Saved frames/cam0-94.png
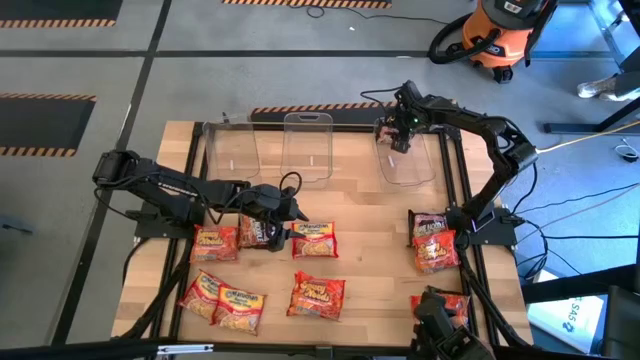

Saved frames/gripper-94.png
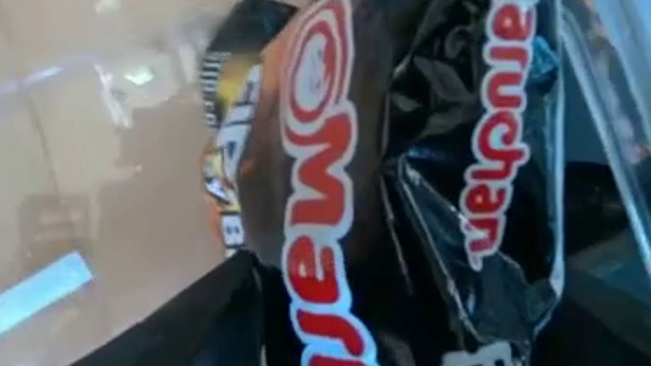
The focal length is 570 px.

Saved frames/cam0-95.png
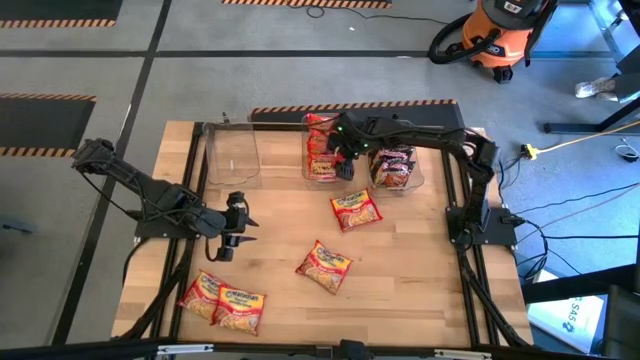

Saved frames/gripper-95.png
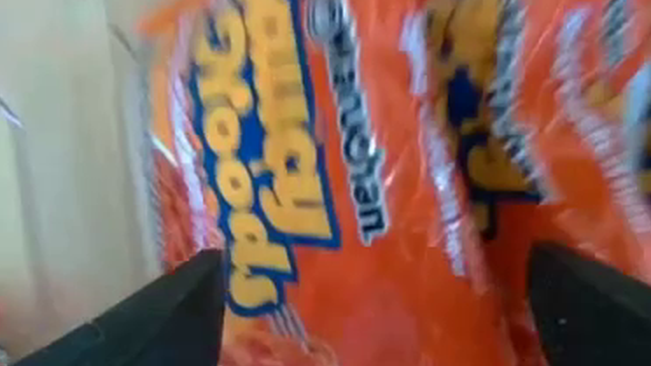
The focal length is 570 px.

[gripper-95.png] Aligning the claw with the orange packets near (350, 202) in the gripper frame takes 3 millimetres left and 13 millimetres up.
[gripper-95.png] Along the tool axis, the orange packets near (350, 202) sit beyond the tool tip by 7 millimetres.
